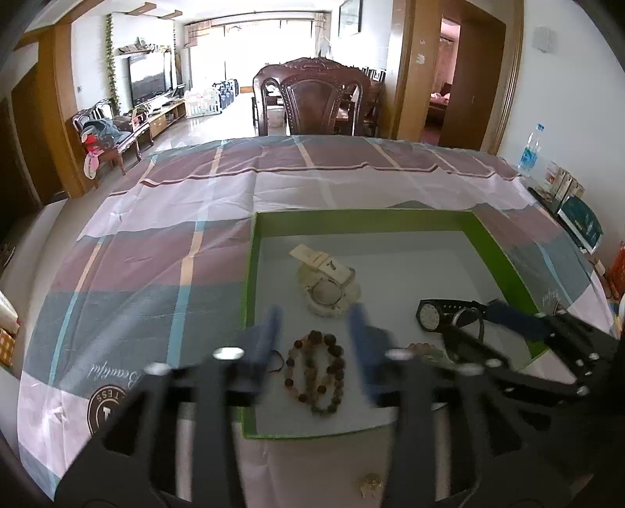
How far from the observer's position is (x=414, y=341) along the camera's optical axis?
8.49 inches

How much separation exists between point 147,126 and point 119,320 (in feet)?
11.85

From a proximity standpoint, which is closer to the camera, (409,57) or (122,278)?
(122,278)

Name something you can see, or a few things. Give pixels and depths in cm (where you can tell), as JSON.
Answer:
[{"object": "bottle", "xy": [529, 151]}, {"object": "dark wooden chair", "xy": [313, 98], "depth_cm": 78.0}, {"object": "checked cloth", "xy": [156, 254], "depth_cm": 28.3}, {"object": "small pale charm", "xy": [369, 483]}, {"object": "pale watch", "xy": [328, 285]}, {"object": "brown bead bracelet", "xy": [316, 371]}]

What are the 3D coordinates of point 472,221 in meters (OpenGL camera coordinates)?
(0.209, 0.034, -0.264)

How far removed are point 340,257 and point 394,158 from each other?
38.2cm

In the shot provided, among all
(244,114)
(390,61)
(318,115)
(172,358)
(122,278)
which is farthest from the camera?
(244,114)

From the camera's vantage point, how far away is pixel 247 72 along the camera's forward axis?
4.07m

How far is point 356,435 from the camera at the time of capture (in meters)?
0.15

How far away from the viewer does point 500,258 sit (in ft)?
0.70

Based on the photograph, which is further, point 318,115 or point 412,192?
point 318,115

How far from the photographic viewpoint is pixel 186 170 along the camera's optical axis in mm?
456

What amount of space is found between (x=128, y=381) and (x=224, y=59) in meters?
5.76

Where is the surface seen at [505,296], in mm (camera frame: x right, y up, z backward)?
(220, -56, -205)

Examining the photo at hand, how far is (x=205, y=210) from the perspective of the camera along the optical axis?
1.163 feet

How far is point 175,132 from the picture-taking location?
10.052 ft

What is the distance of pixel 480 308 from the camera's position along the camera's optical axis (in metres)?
0.21

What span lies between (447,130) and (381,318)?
11.096 feet
